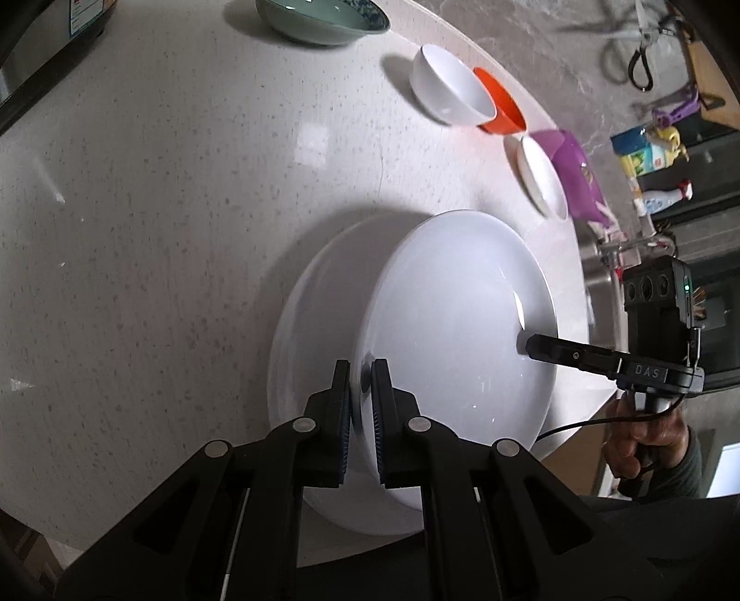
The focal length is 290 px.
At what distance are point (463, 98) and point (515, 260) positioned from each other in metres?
0.217

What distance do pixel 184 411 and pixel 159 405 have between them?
0.012 m

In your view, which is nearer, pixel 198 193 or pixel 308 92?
pixel 198 193

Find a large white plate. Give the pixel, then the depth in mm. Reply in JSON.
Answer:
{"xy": [453, 323], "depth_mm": 170}

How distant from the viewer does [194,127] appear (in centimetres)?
12.5

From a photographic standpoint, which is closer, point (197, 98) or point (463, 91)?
point (197, 98)

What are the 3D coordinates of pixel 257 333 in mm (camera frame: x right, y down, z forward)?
(-48, 15, 120)

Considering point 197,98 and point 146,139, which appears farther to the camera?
point 197,98

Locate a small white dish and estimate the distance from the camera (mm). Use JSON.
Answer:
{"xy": [541, 178], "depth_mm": 376}

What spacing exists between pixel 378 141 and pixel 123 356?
0.213 meters

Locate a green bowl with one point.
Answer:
[319,18]

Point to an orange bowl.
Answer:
(501, 104)

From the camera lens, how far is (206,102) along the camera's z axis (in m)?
0.131

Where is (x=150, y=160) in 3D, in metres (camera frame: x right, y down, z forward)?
(-0.115, -0.075, 0.108)

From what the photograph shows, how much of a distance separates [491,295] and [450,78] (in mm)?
260

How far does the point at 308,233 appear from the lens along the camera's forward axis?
0.478 feet

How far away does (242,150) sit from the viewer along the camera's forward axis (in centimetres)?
13.8

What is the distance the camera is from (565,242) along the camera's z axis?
373 millimetres

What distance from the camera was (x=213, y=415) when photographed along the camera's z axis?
0.100 m

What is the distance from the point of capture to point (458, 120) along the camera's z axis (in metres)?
0.237

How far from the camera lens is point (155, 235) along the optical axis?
0.104m

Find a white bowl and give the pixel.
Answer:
(448, 88)
